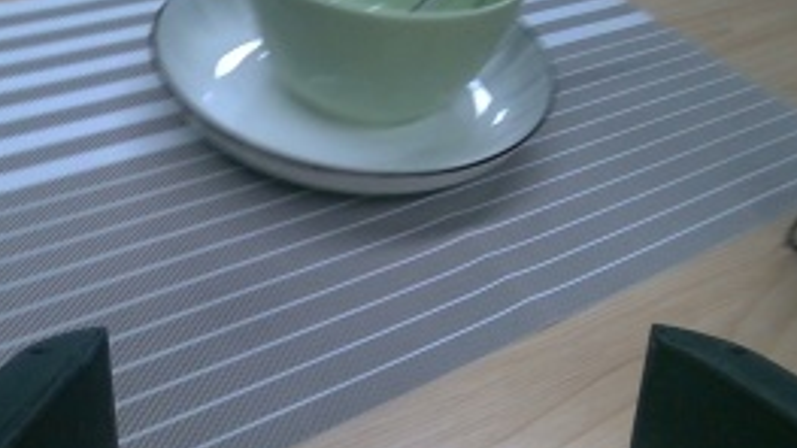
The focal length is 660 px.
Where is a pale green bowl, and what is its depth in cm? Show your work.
Position in the image: (377, 59)
Opposite edges: (265, 42), (498, 42)
Span in the image = 498 − 265 = 233 px
True span ≈ 9.2 cm
Distance = focal length × true span / span in the image = 660 × 9.2 / 233 = 26.1 cm
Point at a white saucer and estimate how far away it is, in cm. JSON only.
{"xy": [422, 155], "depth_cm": 28.8}
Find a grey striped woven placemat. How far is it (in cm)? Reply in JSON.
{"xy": [37, 213], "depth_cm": 25.8}
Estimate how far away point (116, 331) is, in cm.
22.8
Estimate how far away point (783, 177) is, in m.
0.315
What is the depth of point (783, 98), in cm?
35.9
